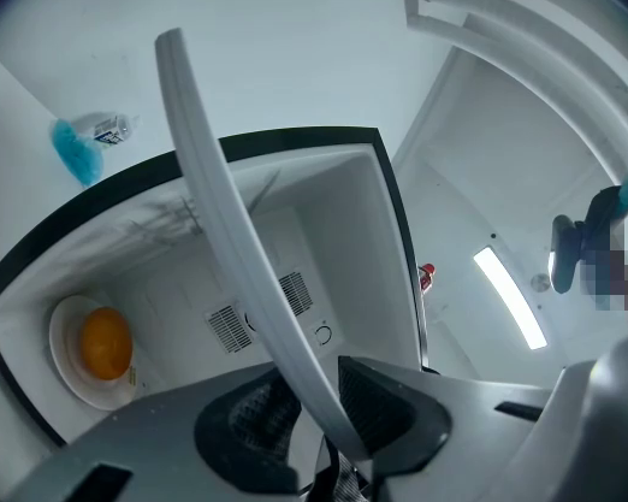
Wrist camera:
What is the distance between the camera and point x=414, y=360?
Depth: 23.9cm.
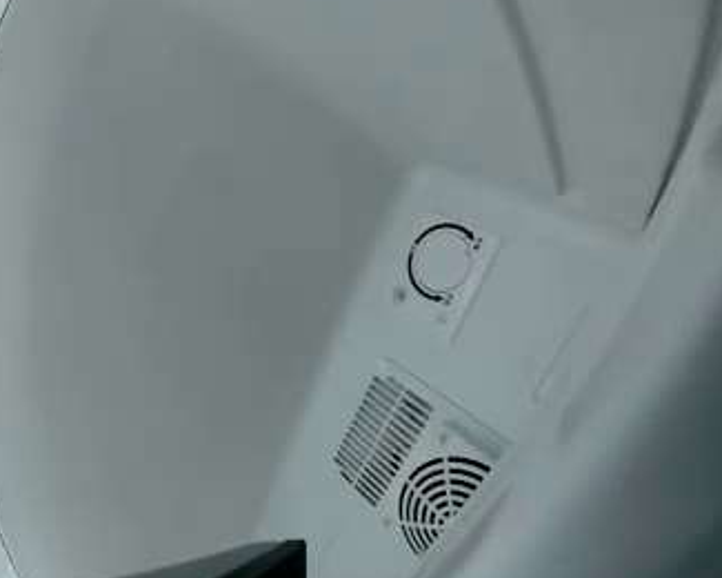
What is the distance between the camera and the round vent grille at x=445, y=487?
Depth: 16.1cm.
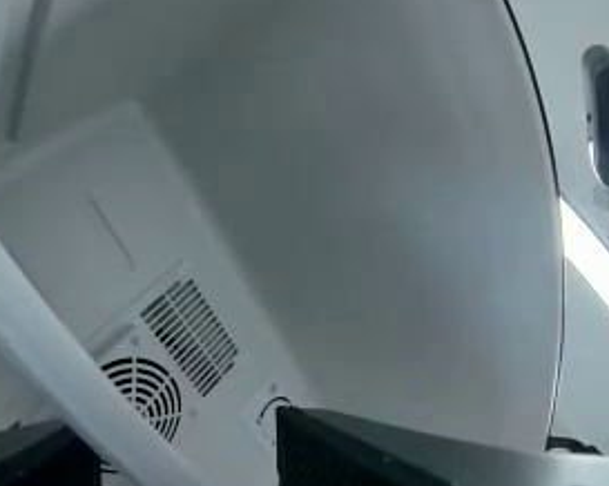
What is the distance between the camera and point x=54, y=76?
Depth: 9.6cm.
